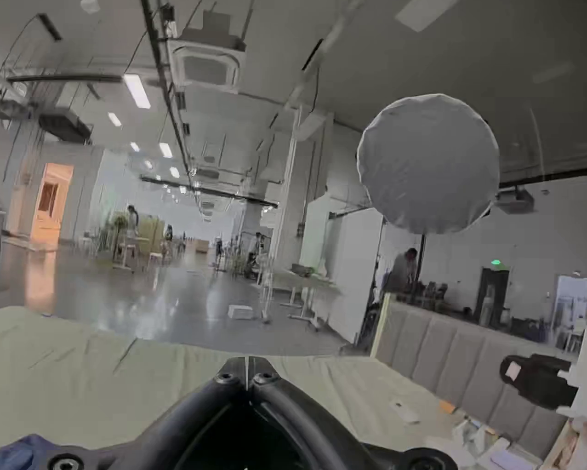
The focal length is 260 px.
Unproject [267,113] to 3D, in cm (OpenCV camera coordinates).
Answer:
(-66.1, -357.0, 715.6)

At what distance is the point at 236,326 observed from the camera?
308.4 cm

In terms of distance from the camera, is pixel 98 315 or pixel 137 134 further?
pixel 137 134

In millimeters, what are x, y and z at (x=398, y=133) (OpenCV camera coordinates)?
(577, -535, 1285)

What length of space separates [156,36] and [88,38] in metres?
3.502

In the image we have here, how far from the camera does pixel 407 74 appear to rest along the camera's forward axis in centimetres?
469.3

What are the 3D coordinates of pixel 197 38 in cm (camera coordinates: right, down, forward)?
(-106.7, -249.4, 254.1)

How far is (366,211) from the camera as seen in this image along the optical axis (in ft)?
11.451

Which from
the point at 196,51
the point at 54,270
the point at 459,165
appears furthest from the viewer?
the point at 54,270

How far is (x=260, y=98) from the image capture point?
6.515 m

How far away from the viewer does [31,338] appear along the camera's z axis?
1.864 feet

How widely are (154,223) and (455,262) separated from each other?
367.05 inches

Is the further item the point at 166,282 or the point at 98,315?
the point at 166,282

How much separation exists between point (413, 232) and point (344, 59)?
4.832m

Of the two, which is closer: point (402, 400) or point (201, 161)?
point (402, 400)

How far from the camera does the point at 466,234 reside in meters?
7.460

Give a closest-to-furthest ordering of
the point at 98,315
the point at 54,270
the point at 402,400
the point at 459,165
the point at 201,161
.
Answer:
the point at 402,400, the point at 459,165, the point at 98,315, the point at 54,270, the point at 201,161

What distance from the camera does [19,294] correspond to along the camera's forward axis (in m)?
1.705

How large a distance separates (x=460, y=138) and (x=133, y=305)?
3.601m

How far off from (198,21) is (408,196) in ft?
17.514

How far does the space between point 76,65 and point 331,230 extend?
24.907ft

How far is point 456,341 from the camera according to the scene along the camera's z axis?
37.43 inches

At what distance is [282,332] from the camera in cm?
320.4
